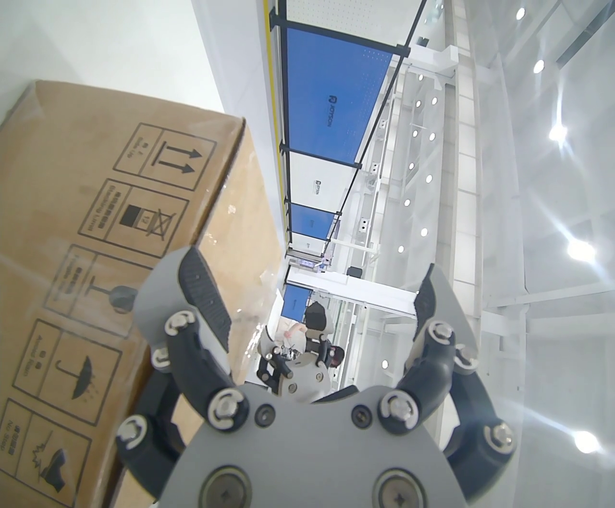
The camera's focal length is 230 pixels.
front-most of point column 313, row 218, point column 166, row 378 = point column 166, row 378
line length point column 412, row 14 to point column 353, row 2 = 0.4 m
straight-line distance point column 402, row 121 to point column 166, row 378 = 8.5 m
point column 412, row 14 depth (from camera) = 1.5 m
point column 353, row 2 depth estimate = 1.6 m
